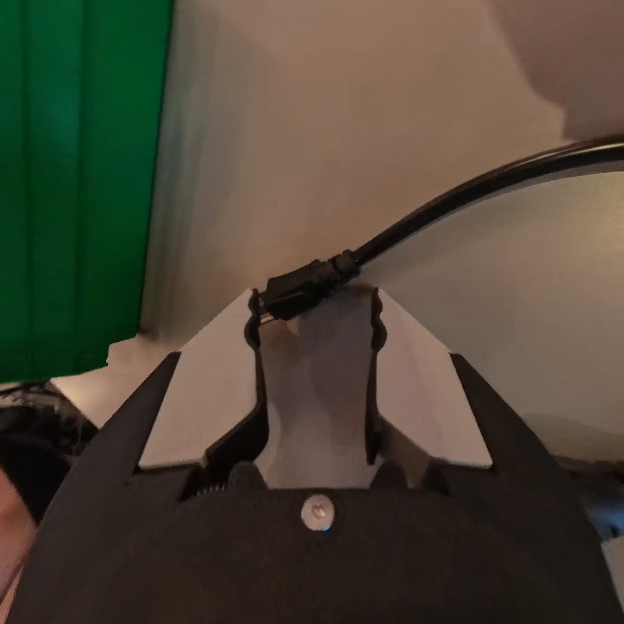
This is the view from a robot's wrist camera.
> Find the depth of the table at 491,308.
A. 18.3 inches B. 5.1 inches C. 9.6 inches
B.
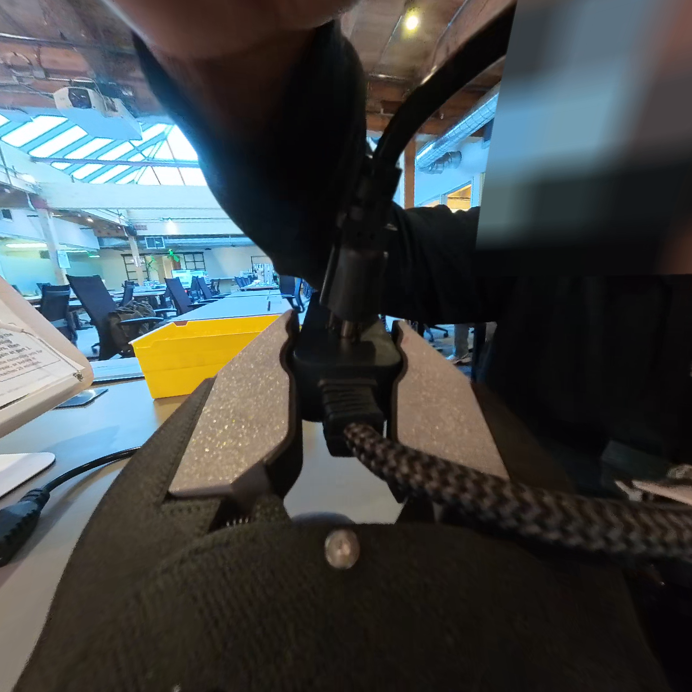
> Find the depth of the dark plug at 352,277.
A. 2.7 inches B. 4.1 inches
B.
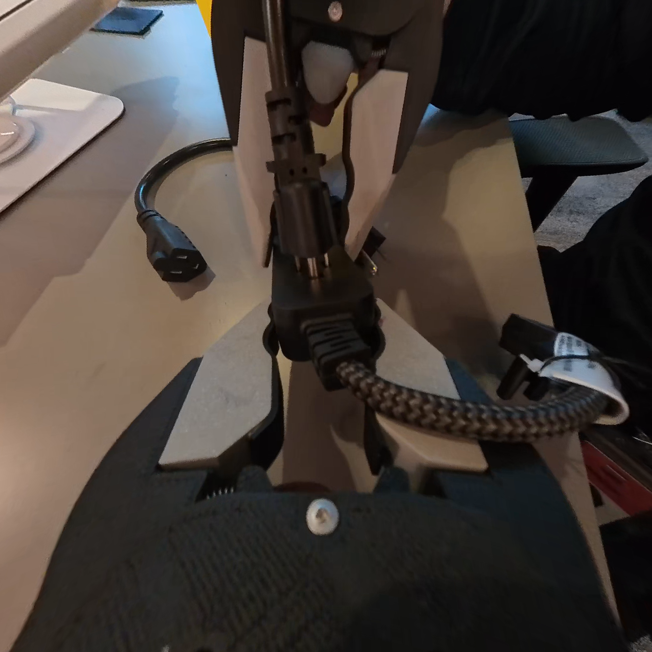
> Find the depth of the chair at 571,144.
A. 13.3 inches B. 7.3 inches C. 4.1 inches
A.
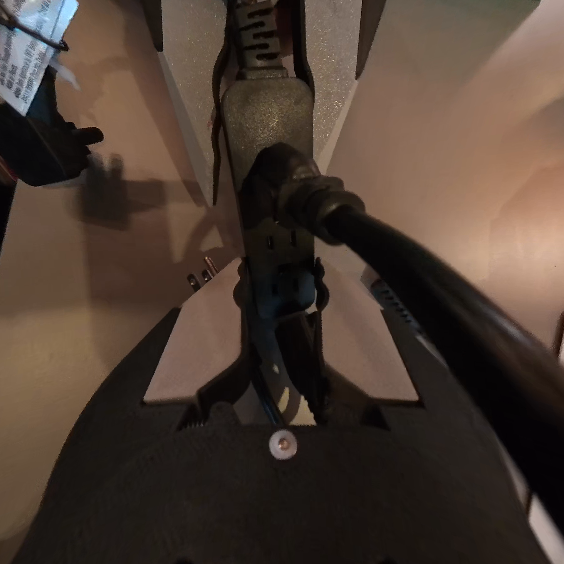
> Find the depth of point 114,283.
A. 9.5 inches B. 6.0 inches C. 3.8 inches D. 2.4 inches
B.
